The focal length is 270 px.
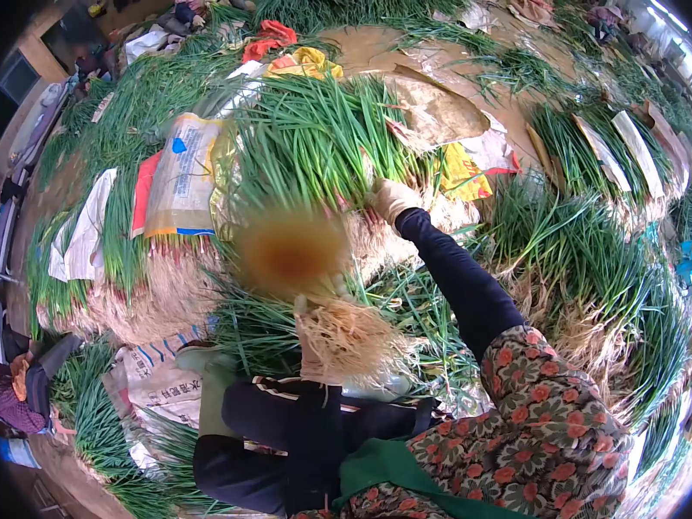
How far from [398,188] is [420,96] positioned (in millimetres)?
486

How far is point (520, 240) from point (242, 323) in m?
0.87

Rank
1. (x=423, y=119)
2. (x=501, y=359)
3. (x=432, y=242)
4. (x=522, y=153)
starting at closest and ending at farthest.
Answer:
1. (x=501, y=359)
2. (x=432, y=242)
3. (x=423, y=119)
4. (x=522, y=153)

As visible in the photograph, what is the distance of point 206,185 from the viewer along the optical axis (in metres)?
0.63

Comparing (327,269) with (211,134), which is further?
(211,134)

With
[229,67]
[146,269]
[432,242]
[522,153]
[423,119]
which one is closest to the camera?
[432,242]

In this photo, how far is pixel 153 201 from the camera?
22.62 inches

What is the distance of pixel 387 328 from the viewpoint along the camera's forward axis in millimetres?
344

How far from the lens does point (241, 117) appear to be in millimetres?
694

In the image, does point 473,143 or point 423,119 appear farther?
point 473,143

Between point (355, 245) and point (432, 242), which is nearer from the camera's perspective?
point (432, 242)

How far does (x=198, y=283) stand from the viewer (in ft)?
1.92

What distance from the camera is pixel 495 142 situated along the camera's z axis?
913 mm

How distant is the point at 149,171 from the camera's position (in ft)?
2.38

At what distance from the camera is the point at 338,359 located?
331 mm

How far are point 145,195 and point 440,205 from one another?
0.88 metres

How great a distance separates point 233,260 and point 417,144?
56.8 centimetres

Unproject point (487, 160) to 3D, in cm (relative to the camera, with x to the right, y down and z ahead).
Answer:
(55.2, -39.3, 89.0)

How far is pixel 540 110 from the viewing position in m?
0.95

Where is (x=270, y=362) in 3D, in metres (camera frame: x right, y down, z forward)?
(-0.196, 0.265, 0.630)

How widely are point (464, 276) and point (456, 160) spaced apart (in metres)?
0.50

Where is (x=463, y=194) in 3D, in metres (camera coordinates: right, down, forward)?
(0.325, -0.183, 0.672)

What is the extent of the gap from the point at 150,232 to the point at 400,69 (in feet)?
3.34
